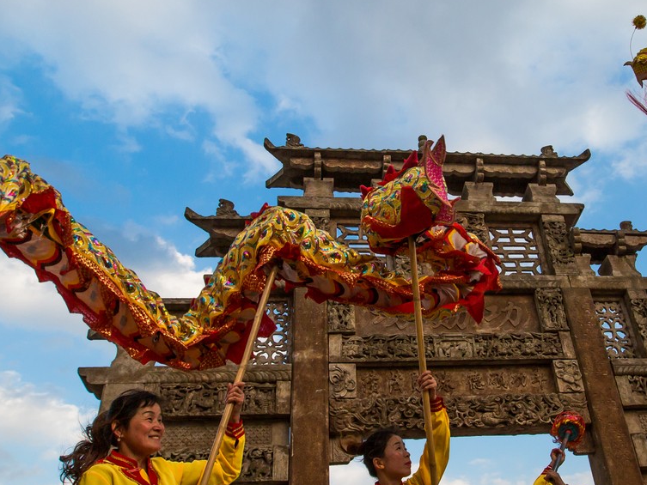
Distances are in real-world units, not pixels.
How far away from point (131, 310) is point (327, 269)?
132cm

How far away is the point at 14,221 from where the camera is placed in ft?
13.0

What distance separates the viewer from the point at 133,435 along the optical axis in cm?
303

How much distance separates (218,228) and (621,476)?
574 cm

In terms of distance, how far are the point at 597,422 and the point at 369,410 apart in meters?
2.68

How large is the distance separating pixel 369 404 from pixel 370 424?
230 mm

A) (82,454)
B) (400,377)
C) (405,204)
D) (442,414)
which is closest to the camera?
(82,454)

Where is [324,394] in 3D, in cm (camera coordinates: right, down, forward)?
(6, 171, 782)

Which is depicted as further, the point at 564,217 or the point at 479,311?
the point at 564,217

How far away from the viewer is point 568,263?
8993mm

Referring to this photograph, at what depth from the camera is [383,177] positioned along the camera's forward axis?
536 cm

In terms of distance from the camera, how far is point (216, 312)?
16.3 feet

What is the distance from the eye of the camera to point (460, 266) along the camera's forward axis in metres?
5.01

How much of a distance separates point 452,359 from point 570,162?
12.4 feet

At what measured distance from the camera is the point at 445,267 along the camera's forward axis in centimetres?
506

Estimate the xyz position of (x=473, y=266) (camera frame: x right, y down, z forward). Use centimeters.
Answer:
(112, 18, 498)

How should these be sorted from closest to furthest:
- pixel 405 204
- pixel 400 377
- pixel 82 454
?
1. pixel 82 454
2. pixel 405 204
3. pixel 400 377

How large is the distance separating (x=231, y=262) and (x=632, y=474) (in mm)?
5413

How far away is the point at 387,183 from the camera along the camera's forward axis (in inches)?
195

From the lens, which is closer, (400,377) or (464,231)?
(464,231)

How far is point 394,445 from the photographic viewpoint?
378cm

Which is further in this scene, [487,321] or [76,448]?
[487,321]

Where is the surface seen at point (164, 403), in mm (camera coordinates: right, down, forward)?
(-1658, 1753, 7768)
